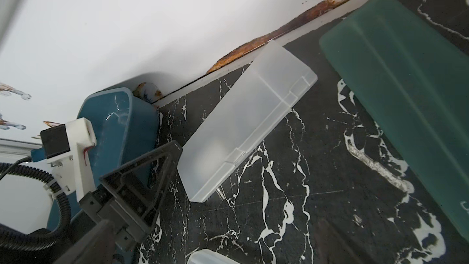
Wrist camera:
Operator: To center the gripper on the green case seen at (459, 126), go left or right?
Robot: Right
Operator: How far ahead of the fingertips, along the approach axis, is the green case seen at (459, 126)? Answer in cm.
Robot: ~7.0 cm
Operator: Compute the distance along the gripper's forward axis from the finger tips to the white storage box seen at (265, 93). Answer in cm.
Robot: ~17.2 cm
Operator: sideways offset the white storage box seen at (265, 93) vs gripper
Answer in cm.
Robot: Right: 5.6 cm
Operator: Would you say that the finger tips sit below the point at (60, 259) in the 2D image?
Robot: No
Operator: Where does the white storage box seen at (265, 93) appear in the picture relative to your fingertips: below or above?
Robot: Above
